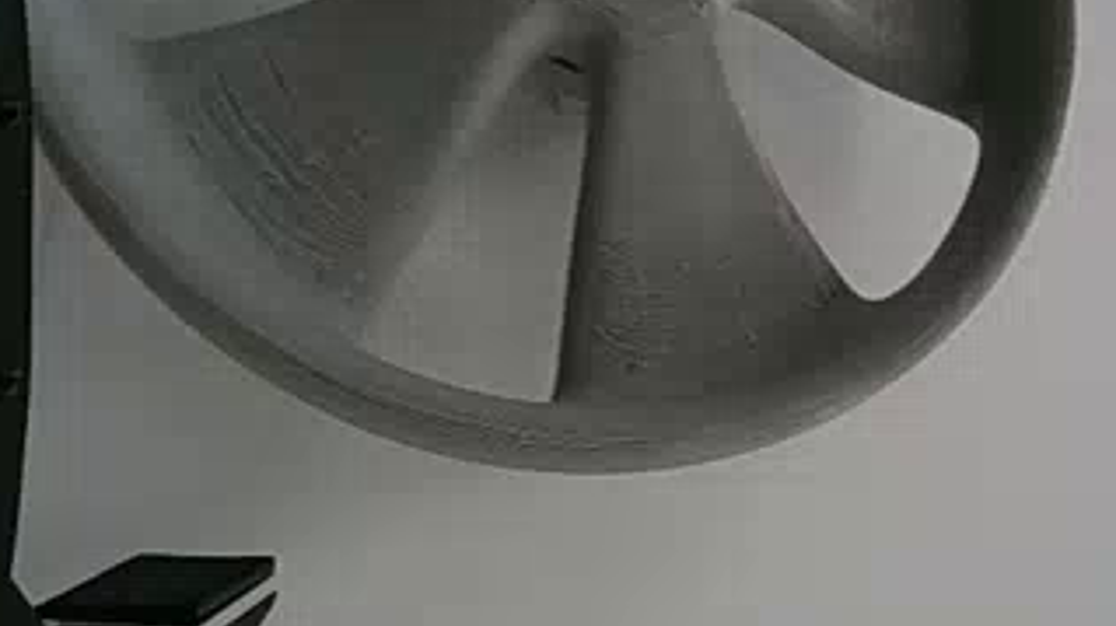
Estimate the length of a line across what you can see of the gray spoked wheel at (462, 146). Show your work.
Actual span ≈ 25.3 cm
Edges: (50, 146), (1054, 146)
Span in pixels = 1054 - 50 = 1004 px
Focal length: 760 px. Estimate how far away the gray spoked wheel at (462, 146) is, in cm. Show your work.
Depth = focal length · actual span / span in pixels = 760 · 25.3 / 1004 = 19.2 cm
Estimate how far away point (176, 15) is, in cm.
29.0
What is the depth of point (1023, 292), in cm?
31.0
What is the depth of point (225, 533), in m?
0.258
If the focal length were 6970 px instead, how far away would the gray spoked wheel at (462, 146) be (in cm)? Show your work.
Depth = focal length · actual span / span in pixels = 6970 · 25.3 / 1004 = 175.6 cm
